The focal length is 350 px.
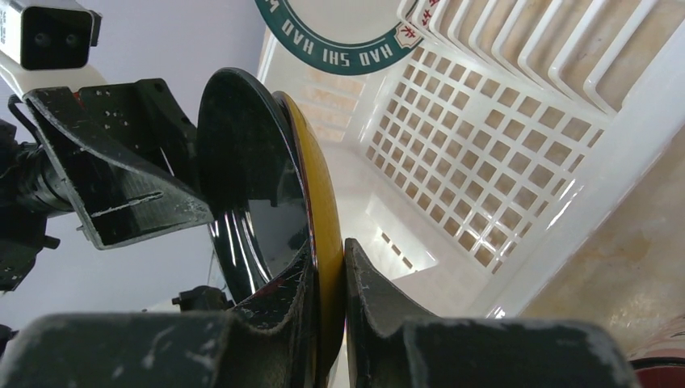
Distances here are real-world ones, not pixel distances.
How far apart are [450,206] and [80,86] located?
0.999ft

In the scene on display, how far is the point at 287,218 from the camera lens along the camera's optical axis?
7.55 inches

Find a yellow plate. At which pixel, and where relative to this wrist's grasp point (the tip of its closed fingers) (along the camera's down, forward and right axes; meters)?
[321,186], offset (-0.024, -0.027, -0.004)

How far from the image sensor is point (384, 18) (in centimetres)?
34.3

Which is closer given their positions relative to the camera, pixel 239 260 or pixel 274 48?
pixel 239 260

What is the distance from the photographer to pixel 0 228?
262mm

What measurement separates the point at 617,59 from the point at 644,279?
0.147 meters

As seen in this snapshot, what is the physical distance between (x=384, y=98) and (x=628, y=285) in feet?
0.912

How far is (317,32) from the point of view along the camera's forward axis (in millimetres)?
320

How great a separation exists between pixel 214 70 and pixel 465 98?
0.589m

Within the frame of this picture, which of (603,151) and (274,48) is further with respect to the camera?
(274,48)

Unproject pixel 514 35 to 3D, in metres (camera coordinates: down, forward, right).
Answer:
(-0.131, 0.282, 0.140)

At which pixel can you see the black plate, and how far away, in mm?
[251,186], 211 mm

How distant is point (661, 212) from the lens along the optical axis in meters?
0.215

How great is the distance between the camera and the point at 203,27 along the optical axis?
2.276 feet

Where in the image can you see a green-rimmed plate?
[339, 41]

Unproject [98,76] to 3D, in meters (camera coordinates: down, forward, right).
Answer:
(-0.087, 0.251, -0.178)

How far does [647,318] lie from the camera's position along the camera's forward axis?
0.218 m

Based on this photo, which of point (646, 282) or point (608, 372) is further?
point (646, 282)

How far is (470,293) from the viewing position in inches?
11.26
